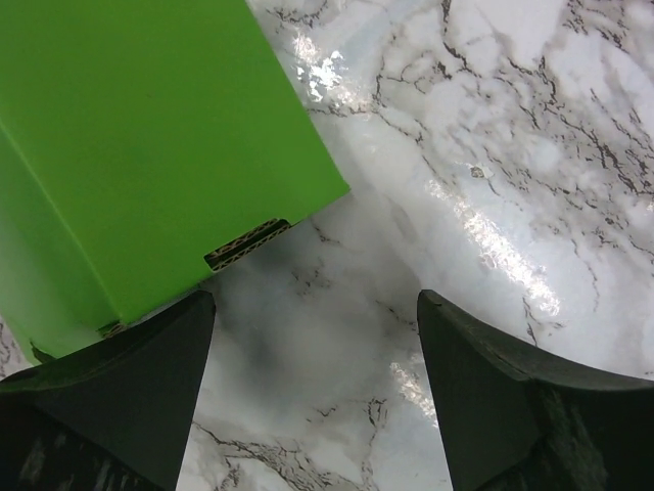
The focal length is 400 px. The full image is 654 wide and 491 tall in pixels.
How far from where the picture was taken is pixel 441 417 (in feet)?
0.389

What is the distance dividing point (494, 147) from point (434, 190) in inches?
1.00

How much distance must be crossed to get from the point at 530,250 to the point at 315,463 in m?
0.124

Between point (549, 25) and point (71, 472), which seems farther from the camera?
point (549, 25)

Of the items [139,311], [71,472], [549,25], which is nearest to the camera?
[71,472]

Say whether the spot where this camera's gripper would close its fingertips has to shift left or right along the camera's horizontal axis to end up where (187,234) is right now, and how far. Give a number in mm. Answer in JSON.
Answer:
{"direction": "left", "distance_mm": 32}

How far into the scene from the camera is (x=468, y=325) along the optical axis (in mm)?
105

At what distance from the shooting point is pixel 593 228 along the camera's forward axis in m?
0.145

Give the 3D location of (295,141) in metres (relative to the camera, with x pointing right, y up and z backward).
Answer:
(-0.010, 0.033, -0.123)

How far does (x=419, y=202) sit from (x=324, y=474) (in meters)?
0.121

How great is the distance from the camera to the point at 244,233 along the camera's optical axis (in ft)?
0.362

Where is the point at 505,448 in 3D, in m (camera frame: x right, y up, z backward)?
(0.033, -0.038, -0.076)

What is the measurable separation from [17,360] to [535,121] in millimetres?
229

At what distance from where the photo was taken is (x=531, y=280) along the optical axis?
0.150 metres

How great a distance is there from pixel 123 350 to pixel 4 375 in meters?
0.128

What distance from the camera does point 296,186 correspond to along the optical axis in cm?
12.0

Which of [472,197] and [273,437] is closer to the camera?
[472,197]

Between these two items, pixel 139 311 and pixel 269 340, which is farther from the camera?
pixel 269 340

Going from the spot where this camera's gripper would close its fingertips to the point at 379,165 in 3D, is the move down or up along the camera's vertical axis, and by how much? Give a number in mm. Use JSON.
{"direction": "up", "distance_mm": 50}

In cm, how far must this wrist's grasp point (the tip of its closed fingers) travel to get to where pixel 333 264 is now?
1.6

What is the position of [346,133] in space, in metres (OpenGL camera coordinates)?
(0.006, 0.041, -0.145)

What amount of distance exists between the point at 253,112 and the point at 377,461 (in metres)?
0.145

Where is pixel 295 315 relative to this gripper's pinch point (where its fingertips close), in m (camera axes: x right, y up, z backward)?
(-0.007, -0.007, -0.009)

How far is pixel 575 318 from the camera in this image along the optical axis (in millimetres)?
151

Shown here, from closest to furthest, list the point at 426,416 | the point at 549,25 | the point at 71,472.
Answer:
1. the point at 71,472
2. the point at 549,25
3. the point at 426,416

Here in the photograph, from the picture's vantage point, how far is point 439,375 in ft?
0.392

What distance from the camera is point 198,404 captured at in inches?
6.63
